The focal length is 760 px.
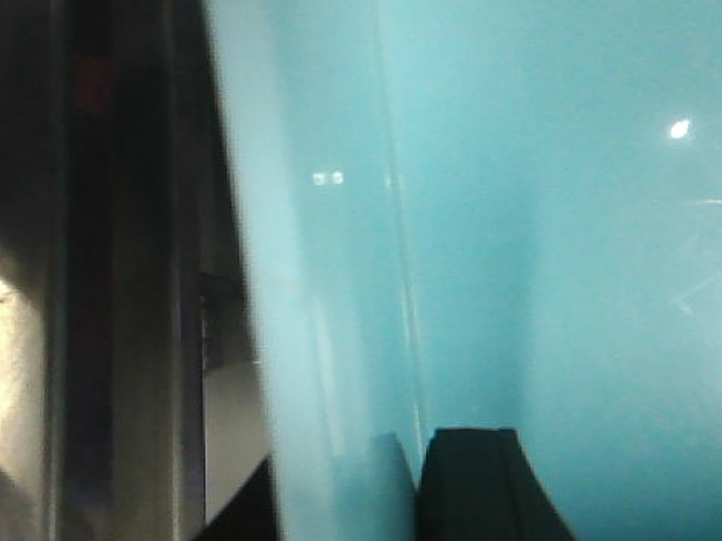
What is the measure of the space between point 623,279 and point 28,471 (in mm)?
166

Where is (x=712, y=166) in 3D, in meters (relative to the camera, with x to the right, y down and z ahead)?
(0.081, -0.024, 0.174)

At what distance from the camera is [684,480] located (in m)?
0.176

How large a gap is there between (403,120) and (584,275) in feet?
0.189

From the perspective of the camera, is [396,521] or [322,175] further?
[322,175]

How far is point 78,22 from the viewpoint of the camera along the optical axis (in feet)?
0.823

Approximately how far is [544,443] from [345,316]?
65 mm

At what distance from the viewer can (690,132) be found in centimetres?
17.5

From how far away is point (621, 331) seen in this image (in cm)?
17.6

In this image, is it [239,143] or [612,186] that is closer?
[239,143]

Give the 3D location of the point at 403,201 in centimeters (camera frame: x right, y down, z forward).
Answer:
(1.1, -1.7, 18.7)

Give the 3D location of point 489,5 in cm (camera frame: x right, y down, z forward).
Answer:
(3.1, -6.4, 18.2)

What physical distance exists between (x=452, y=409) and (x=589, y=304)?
0.041 m

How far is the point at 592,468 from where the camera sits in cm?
17.9

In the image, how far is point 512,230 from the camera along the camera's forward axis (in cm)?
18.2

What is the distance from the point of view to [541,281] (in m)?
0.180

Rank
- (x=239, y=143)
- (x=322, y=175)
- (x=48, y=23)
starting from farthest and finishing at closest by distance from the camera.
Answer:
(x=48, y=23)
(x=322, y=175)
(x=239, y=143)

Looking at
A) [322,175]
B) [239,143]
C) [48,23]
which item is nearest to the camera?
[239,143]

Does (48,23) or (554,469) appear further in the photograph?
(48,23)

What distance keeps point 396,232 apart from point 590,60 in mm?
62

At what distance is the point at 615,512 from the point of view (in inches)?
7.06

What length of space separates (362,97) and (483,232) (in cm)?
4.4

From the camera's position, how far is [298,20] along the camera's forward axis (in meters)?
0.149
